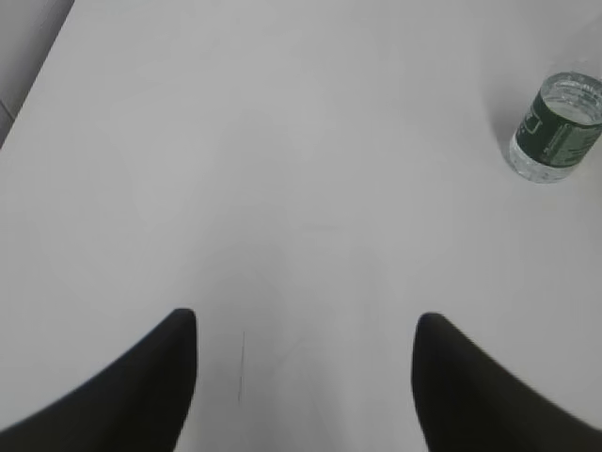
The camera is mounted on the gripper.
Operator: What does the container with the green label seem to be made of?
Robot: It seems to be made of clear plastic.
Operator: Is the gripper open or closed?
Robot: It is open.
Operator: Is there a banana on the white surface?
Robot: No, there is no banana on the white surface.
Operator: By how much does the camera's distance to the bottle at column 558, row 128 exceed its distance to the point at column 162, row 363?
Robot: 27.7 cm
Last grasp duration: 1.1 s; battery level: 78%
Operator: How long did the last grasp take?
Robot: The last grasp took 1.1 s.
